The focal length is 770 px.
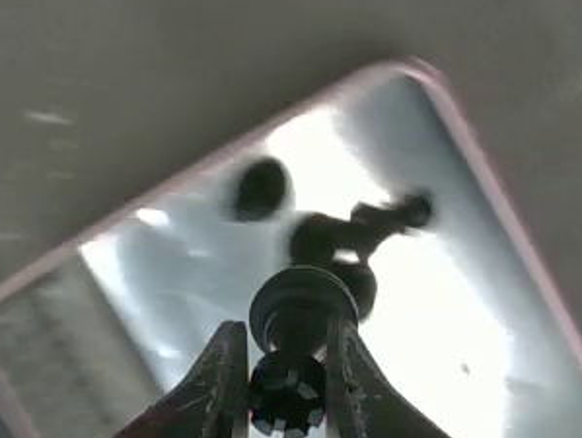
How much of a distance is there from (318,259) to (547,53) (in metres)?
0.10

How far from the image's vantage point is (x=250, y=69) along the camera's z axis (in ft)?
0.87

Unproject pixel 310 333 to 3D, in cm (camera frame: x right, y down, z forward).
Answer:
(0.4, 2.3, 15.0)

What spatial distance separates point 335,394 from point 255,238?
0.559ft

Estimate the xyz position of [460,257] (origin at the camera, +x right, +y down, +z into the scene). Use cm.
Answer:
(5.8, 1.3, 25.9)

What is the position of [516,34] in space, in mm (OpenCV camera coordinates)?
(73, -59, 244)

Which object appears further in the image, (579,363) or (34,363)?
(34,363)

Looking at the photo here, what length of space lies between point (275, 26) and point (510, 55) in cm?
7.9

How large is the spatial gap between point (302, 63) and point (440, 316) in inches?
3.91

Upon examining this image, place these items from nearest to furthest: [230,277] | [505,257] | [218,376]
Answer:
[218,376]
[505,257]
[230,277]

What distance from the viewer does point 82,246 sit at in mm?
289

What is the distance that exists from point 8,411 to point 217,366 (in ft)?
0.68

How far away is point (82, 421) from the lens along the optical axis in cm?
30.0

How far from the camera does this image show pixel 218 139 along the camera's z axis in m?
0.27

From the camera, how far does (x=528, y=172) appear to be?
9.91 inches

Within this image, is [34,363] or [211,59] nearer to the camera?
[211,59]

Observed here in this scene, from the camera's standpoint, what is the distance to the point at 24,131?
0.29 meters

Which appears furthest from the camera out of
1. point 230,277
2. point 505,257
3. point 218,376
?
point 230,277

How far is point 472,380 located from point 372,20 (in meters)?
0.13

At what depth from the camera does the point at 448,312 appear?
263 mm

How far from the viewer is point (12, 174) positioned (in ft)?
0.95

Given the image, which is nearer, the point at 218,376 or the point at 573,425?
the point at 218,376

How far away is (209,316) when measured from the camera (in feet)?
0.93
